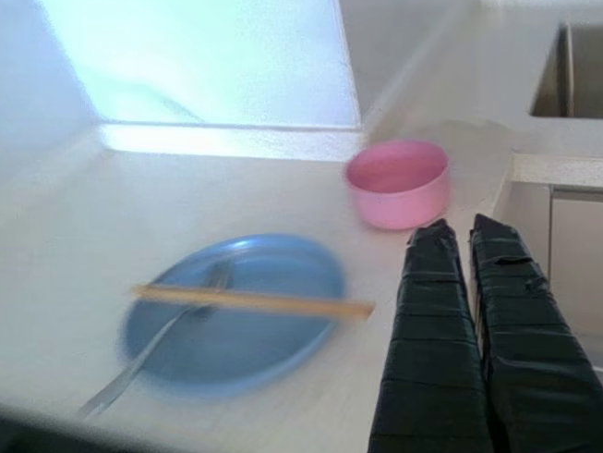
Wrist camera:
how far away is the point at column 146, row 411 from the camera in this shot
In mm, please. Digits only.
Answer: 519
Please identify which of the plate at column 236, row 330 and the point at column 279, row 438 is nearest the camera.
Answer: point at column 279, row 438
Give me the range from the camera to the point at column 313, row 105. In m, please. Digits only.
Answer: 0.783
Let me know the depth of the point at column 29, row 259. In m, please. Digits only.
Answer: 0.780
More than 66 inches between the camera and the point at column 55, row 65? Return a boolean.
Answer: false
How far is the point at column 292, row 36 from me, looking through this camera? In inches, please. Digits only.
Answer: 28.8
